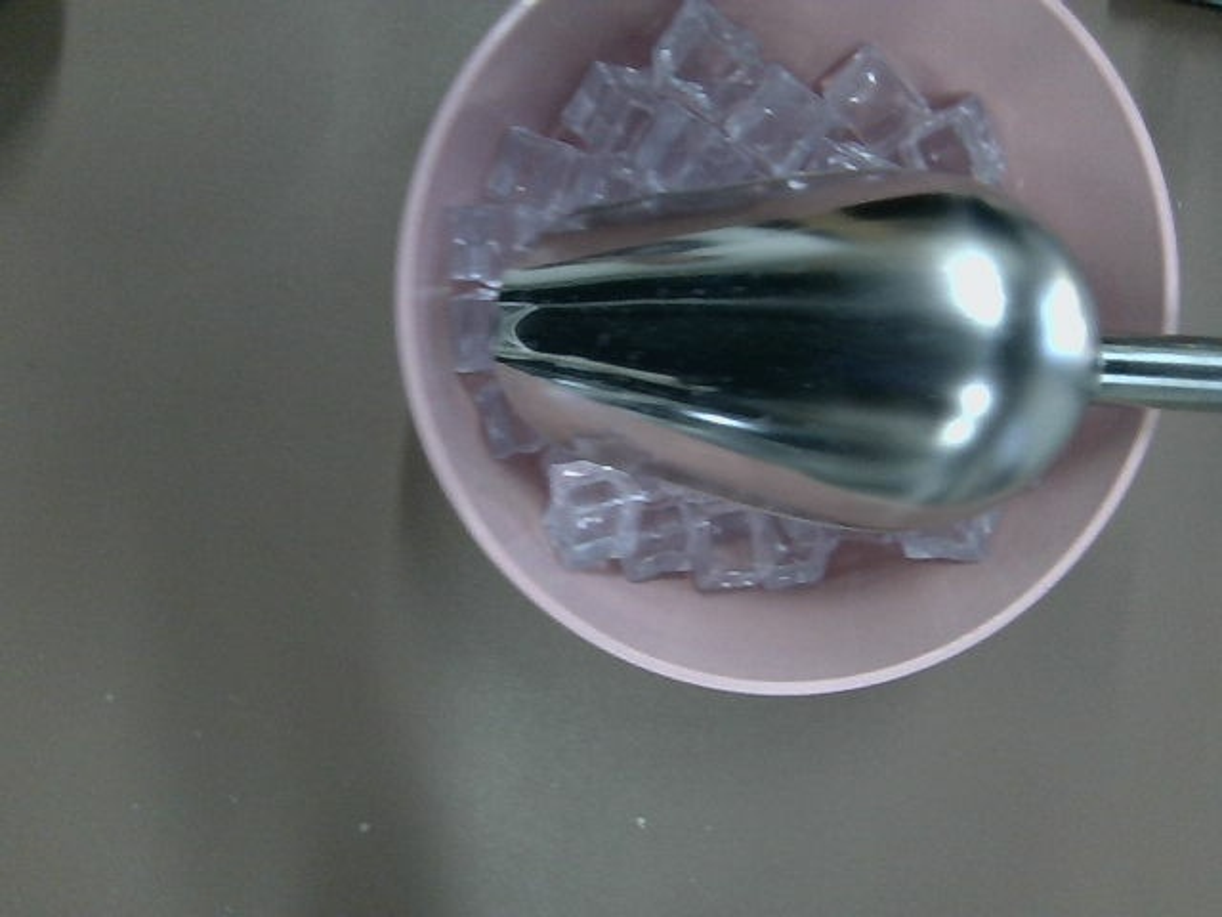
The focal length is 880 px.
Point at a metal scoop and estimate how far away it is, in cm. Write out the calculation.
Pixel: (871, 352)
Opposite edges: (859, 176), (859, 524)
Apparent size = 524 - 176 = 348 px
True size ≈ 8.8 cm
Depth = focal length * true size / apparent size = 880 * 8.8 / 348 = 22.3 cm
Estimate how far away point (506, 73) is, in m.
0.224
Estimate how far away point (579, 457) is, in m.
0.245
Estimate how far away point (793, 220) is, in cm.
21.4
